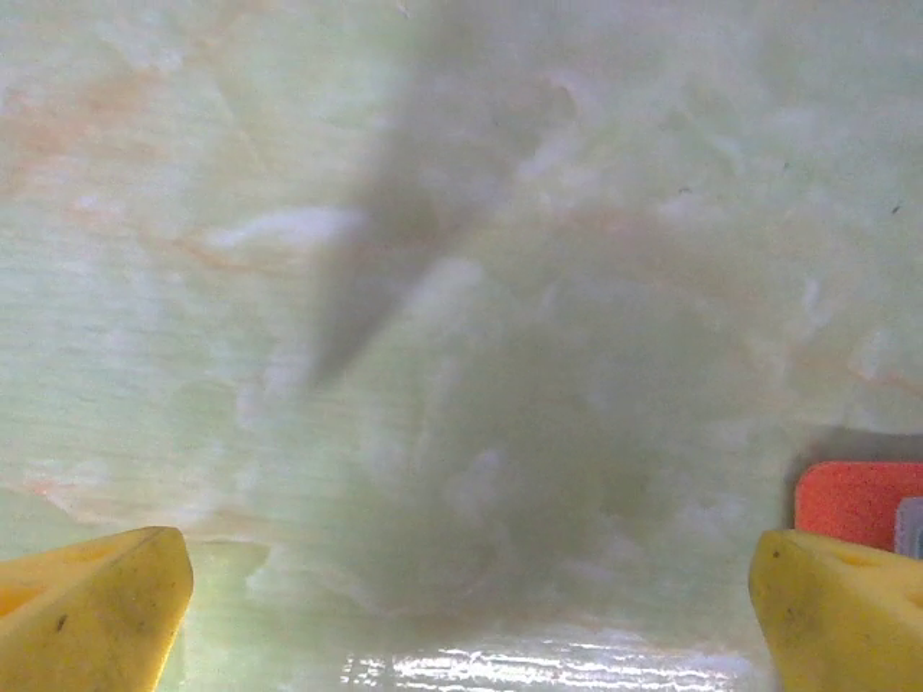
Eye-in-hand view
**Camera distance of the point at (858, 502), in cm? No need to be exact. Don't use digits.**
eleven centimetres

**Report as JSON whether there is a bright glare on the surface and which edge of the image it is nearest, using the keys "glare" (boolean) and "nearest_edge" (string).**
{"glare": true, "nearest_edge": "bottom"}

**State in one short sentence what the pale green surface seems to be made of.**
It looks like polished marble or a marble-patterned covering.

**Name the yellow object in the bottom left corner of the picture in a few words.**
a yellow gripper finger

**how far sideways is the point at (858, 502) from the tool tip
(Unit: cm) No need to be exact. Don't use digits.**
eight centimetres right

